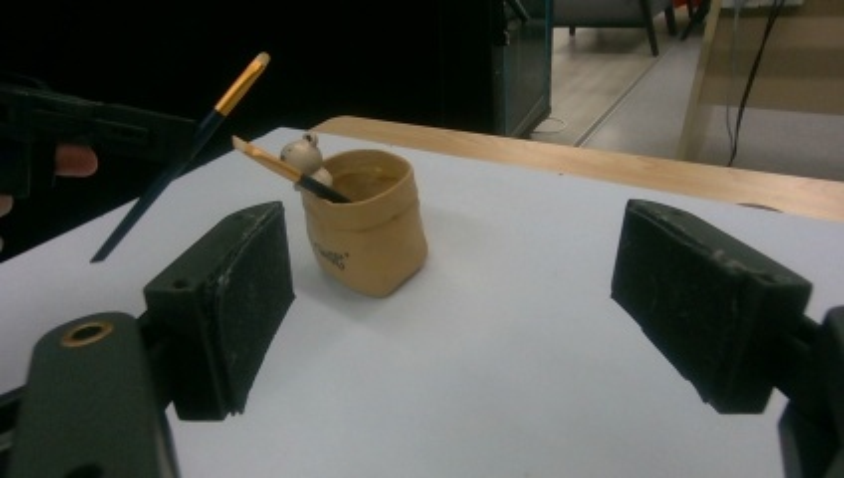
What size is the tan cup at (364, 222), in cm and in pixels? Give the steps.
Actual size: about 10.5 cm
Opposite edges: (351, 150), (378, 297)
Size in pixels = sqrt((378 - 351)^2 + (297 - 150)^2) = 149 px
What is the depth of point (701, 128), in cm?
153.8
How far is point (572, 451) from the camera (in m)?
0.20
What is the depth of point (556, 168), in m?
0.45
